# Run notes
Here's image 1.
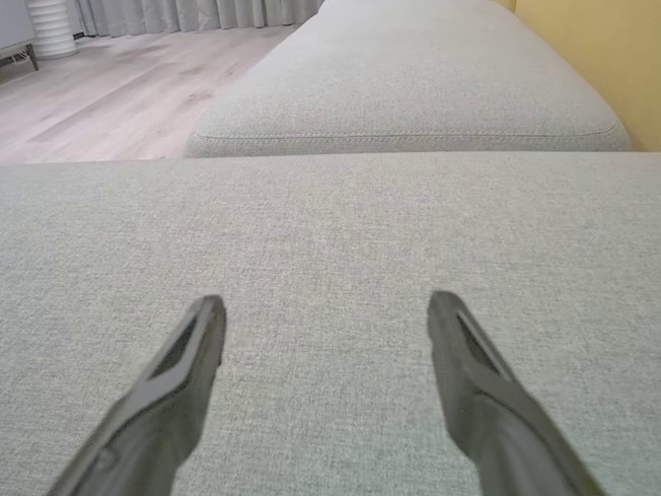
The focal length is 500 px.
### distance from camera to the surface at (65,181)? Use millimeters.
411 mm

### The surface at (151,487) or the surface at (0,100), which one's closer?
The surface at (151,487)

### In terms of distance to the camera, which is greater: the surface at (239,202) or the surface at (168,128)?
The surface at (168,128)

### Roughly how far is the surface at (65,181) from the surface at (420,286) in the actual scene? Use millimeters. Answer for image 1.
321 mm

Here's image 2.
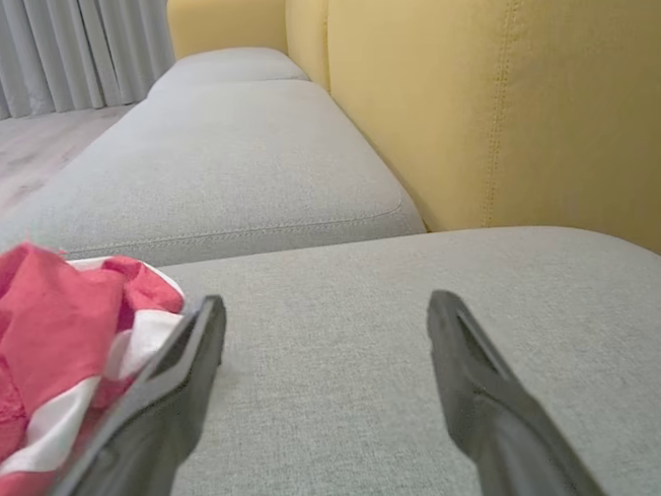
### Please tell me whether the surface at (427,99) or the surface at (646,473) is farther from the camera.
The surface at (427,99)

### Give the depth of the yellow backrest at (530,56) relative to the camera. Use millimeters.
521 mm

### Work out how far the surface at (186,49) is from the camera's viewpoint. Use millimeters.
2710 mm

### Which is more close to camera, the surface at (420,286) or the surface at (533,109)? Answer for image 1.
The surface at (420,286)

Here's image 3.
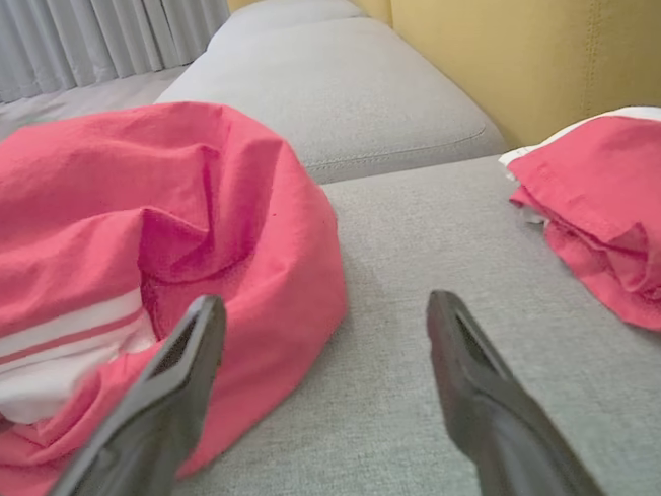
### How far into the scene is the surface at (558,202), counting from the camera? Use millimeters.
271 mm

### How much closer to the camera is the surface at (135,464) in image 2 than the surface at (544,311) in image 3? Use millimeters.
168 mm

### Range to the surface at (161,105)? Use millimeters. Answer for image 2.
1175 mm

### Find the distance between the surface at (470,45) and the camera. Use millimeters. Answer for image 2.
565 mm

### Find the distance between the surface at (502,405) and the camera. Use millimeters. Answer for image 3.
74 mm

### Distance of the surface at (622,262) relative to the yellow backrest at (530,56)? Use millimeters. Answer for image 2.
240 mm

